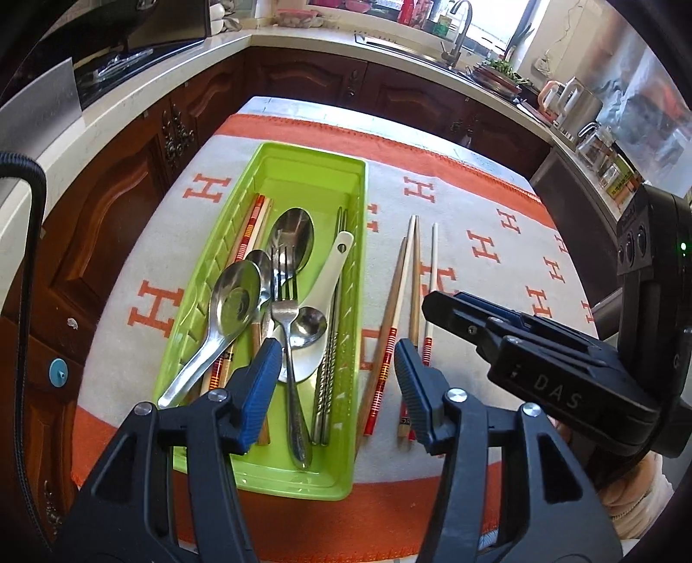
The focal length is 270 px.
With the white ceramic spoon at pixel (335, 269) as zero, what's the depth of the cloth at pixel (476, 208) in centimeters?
It's 16.1 cm farther away.
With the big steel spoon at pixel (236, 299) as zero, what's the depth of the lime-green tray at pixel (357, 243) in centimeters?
It's 3.4 cm farther away.
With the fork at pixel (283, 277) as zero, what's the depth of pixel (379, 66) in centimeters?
It's 39.3 cm farther away.
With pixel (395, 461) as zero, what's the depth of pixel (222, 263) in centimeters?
It's 4.7 cm farther away.
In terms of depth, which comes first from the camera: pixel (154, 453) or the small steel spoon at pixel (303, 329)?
The nearer one is pixel (154, 453).
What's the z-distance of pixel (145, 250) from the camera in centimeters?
Around 21.7 cm.
